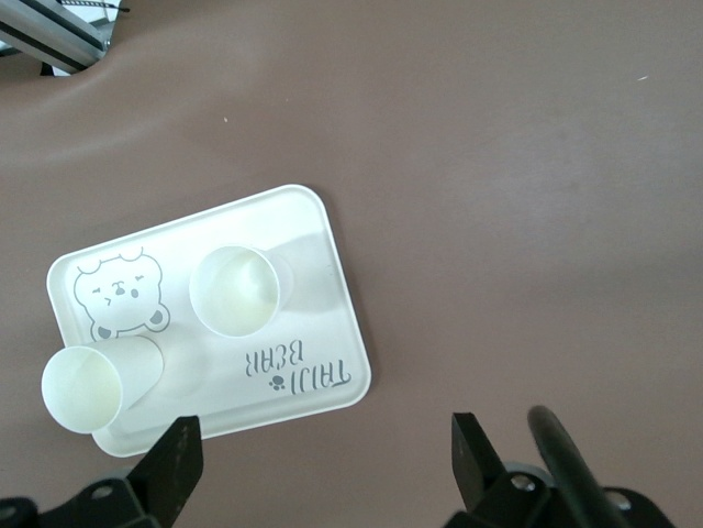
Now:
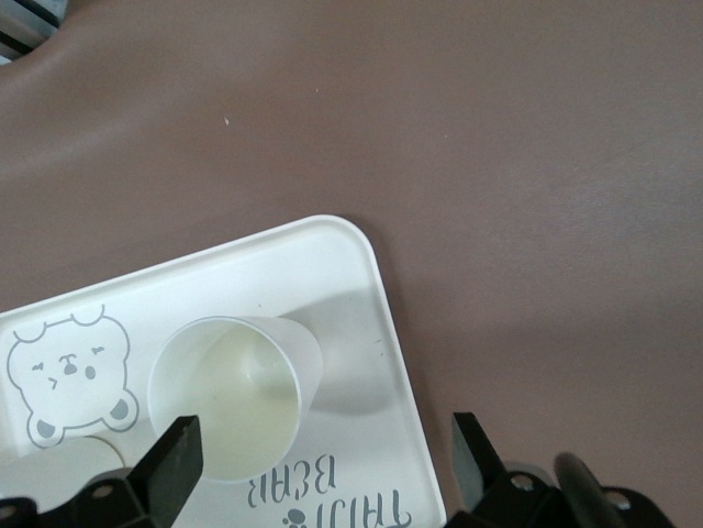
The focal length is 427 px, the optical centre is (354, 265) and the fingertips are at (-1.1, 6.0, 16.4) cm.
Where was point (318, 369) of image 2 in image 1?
[290, 284]
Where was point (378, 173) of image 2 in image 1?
[328, 156]
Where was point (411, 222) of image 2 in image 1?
[350, 189]
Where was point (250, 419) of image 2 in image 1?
[248, 313]
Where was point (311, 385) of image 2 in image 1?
[286, 295]
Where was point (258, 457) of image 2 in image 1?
[252, 341]
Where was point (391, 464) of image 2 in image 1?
[338, 344]
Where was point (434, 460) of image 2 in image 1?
[364, 340]
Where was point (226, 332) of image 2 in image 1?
[234, 257]
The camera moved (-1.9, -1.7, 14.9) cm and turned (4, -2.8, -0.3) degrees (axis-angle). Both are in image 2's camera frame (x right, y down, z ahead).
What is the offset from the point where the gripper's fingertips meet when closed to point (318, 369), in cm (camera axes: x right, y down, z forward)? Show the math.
Match in image 1: (290, 284)
Lens distortion: small
Corrected for the turn = (290, 284) rotated by (-4, 2.8, 0.3) degrees = (311, 314)
Shift in y = 314 - 369 = -55 px
Pixels from centre = 314 - 265 = 49 px
Depth = (focal length * move down - pixels from centre * move ahead) / shift = (427 * (-1.7) - 49 * 14.9) / (-55) = (-725.9 - 730.1) / (-55) = -1456 / (-55) = 26.5 cm
Right of the camera = (x - centre x) * depth / focal length = (318 - 354) * 26.5 / 427 = -2.2 cm
Down from the camera = (y - centre y) * depth / focal length = (369 - 265) * 26.5 / 427 = 6.5 cm
Offset = (right, down, depth) - fingertips = (-2.2, 6.5, 26.5) - (-1.1, 6.0, 16.4) = (-1.1, 0.5, 10.1) cm
Would closing now pinch that exact spot? no
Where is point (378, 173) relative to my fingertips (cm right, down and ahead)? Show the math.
Match in image 1: (328, 156)
Lens distortion: small
Corrected for the turn = (328, 156) rotated by (-4, 2.8, 0.3) degrees = (350, 187)
Shift in x = 350 - 378 = -28 px
Pixels from centre = 350 - 354 = -4 px
Depth = (focal length * move right - pixels from centre * move ahead) / shift = (427 * (-1.9) - (-4) * 14.9) / (-28) = (-811.3 - (-59.6)) / (-28) = -751.7 / (-28) = 26.8 cm
Right of the camera = (x - centre x) * depth / focal length = (378 - 354) * 26.8 / 427 = 1.5 cm
Down from the camera = (y - centre y) * depth / focal length = (173 - 265) * 26.8 / 427 = -5.8 cm
Offset = (right, down, depth) - fingertips = (1.5, -5.8, 26.8) - (-1.1, 6.0, 16.4) = (2.6, -11.8, 10.4) cm
Would closing now pinch that exact spot? no
